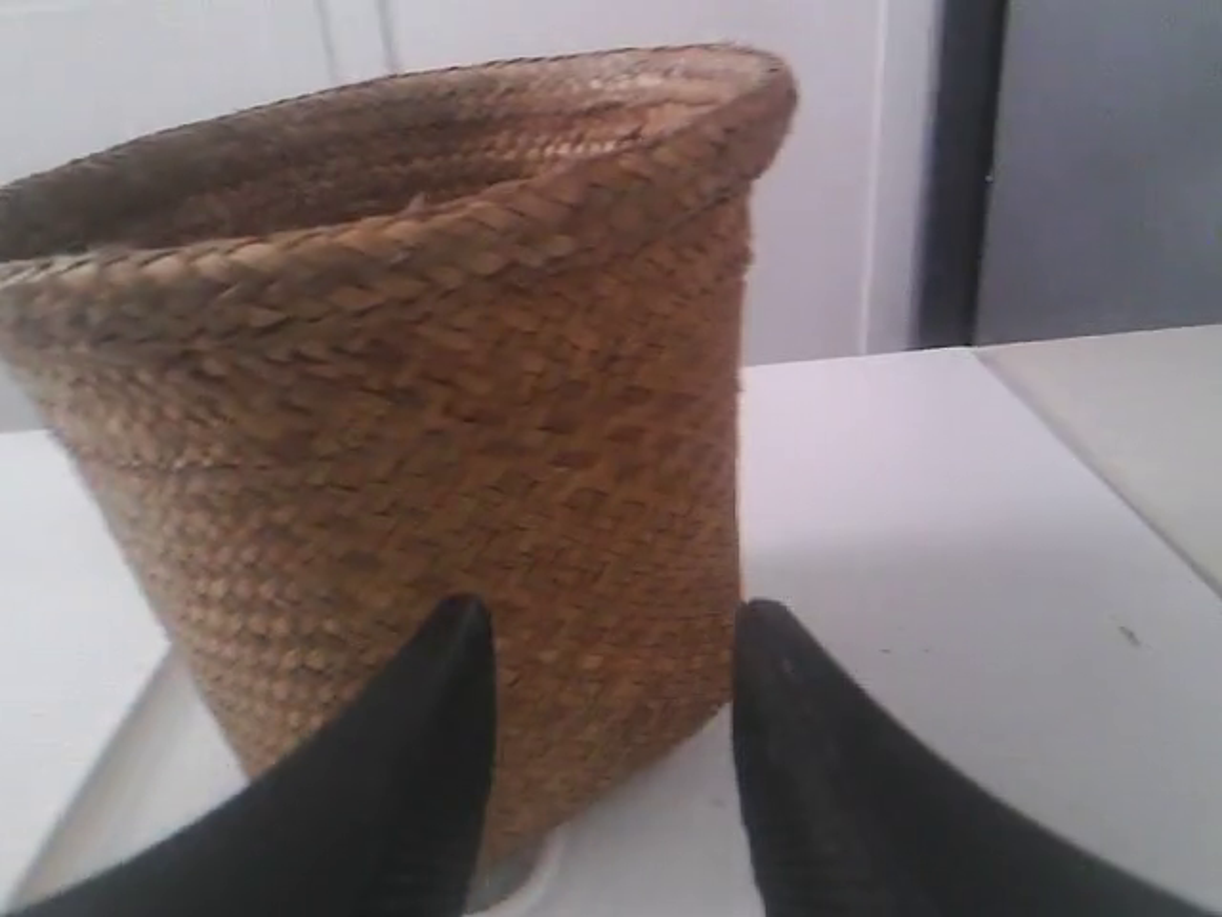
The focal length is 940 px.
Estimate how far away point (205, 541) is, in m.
0.239
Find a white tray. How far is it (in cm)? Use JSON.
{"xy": [113, 782], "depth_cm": 39.7}
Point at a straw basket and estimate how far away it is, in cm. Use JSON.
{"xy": [411, 383], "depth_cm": 21.1}
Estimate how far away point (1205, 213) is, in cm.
94.6
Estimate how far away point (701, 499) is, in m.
0.287
